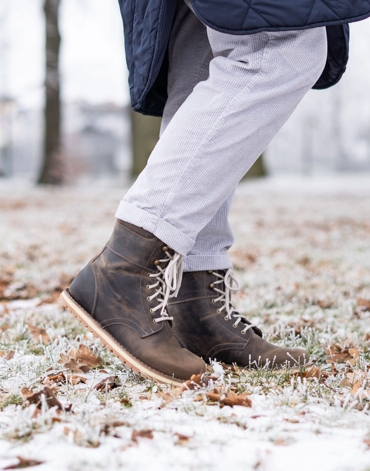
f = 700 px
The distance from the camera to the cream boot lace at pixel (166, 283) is 48.3 in.
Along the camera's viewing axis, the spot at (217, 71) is 46.5 in out.
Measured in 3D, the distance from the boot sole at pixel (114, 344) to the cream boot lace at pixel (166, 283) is 5.6 in.
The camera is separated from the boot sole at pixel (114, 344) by 48.5 in.
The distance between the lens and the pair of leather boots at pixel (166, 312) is 49.2 in.
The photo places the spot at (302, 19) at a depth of 43.4 in.
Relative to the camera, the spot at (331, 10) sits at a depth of 43.5 in.
